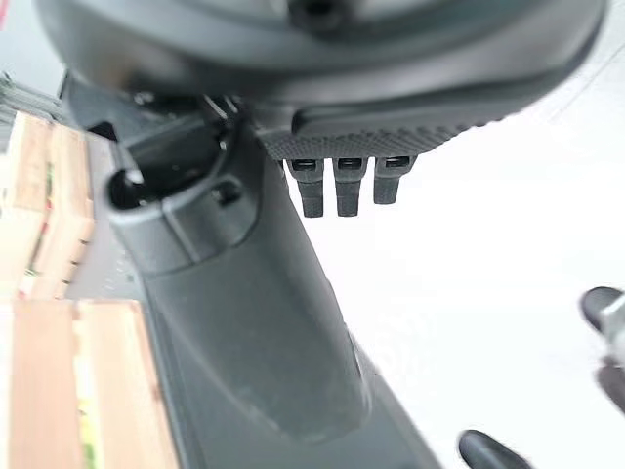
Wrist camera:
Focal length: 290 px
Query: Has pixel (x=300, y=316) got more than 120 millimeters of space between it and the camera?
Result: no
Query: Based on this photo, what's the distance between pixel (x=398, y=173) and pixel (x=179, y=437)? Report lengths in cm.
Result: Just about 36.6 centimeters.
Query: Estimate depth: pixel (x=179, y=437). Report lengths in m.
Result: The depth is 0.327 meters.
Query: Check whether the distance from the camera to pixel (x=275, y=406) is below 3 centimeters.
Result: no
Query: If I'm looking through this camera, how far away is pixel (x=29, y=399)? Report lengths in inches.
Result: Close to 11.4 inches.
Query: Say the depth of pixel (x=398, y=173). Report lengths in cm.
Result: About 13.4 centimeters.
